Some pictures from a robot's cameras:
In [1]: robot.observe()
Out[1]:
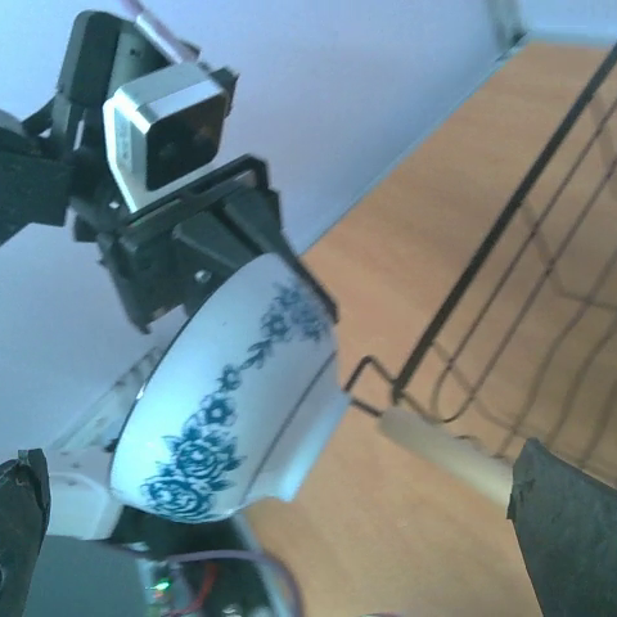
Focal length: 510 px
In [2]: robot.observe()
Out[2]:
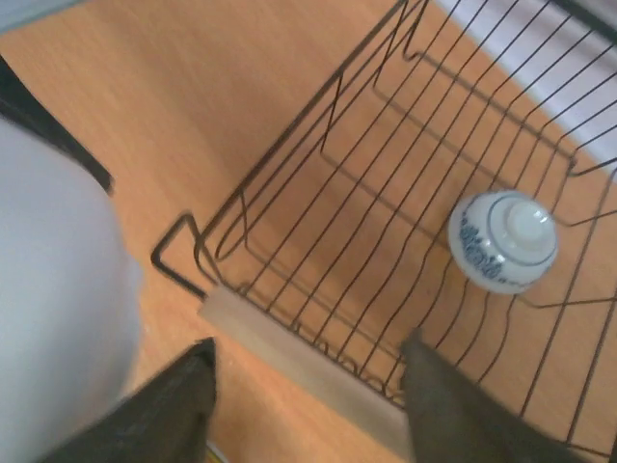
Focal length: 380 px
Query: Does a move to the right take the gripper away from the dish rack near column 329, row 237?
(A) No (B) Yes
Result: (A)
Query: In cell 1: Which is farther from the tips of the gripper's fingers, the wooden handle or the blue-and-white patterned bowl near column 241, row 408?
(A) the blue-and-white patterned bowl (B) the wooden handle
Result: (B)
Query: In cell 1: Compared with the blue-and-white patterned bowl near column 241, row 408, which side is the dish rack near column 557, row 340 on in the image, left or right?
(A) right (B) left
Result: (A)
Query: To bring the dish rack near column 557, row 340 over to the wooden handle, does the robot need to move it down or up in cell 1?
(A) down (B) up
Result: (A)
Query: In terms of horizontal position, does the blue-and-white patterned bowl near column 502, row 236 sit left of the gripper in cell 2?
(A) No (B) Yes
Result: (A)
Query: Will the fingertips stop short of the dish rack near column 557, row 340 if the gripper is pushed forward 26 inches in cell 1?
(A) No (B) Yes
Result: (A)
